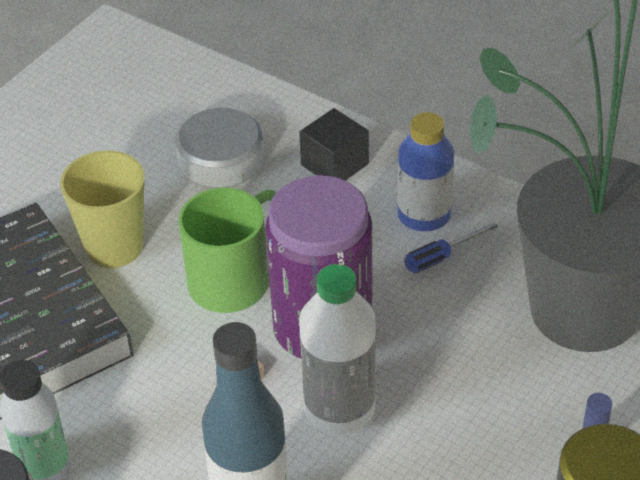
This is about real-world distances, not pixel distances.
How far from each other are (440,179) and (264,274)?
0.182m

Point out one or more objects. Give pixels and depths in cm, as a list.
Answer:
- screwdriver (438, 250): 137.3 cm
- bottle (242, 413): 106.2 cm

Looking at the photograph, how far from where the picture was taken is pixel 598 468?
1095 millimetres

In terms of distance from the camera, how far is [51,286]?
1336 mm

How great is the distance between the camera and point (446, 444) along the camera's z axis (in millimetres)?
1247

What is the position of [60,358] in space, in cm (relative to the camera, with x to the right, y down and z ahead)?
(-22.0, 10.0, 127.9)

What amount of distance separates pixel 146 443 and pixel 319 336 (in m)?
0.189

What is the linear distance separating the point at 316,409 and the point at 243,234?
0.207 meters

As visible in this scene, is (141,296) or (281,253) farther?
(141,296)

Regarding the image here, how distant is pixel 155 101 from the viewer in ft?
5.089

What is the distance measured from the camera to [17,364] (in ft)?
3.804

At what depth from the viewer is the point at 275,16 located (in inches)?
106.32

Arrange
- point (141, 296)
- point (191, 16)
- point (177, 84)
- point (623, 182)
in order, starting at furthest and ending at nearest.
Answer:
point (191, 16) > point (177, 84) > point (141, 296) > point (623, 182)

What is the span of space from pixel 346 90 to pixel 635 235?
1363 mm

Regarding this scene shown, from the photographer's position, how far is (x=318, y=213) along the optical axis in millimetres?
1224

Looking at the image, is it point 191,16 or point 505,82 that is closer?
point 505,82

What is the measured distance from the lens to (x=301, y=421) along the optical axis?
4.157 ft

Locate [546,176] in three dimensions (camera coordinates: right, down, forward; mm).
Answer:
(193, -54, 1284)
